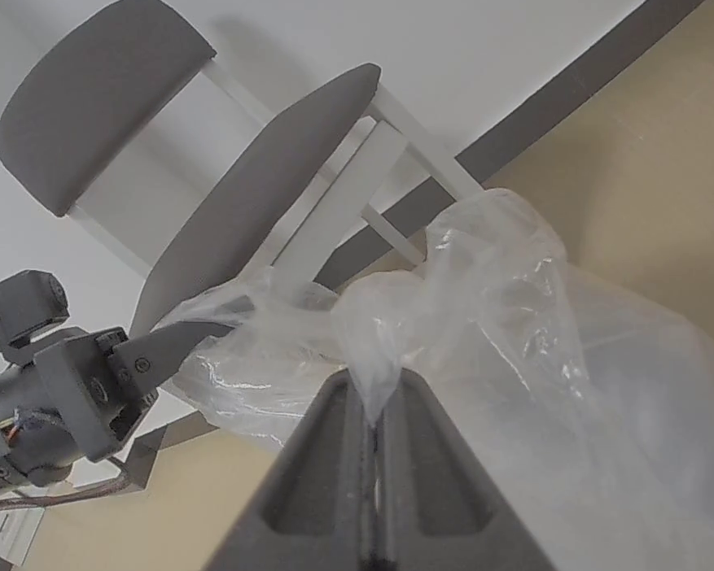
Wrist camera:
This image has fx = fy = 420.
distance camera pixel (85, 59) Somewhere near 53.9 cm.
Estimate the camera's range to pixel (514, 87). The camera is 74.1 cm from pixel (514, 87).
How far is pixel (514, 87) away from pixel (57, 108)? About 83.8 cm apart.
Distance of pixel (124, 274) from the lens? 76.2 cm.
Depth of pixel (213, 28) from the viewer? 67.9 cm from the camera.
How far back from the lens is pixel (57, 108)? About 53.9 cm.
